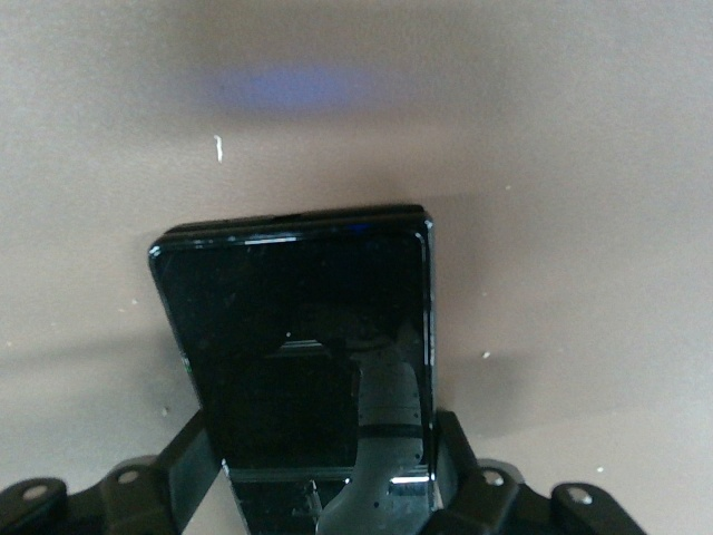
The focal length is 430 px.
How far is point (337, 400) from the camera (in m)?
0.129
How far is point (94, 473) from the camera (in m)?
0.160
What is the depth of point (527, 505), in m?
0.104
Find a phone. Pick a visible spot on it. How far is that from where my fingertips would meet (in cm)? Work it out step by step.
Where the fingertips would meet: at (330, 426), depth ≈ 16.4 cm
Phone: at (301, 312), depth ≈ 11.7 cm
Forward = object depth − fingertip depth = 11.7 − 16.4 = -4.7 cm
Right of the fingertips ≈ -0.5 cm
Down from the fingertips ≈ -4.8 cm
Distance = √(forward² + right² + down²) = √((-4.7)² + (-0.5)² + (-4.8)²) = 6.7 cm
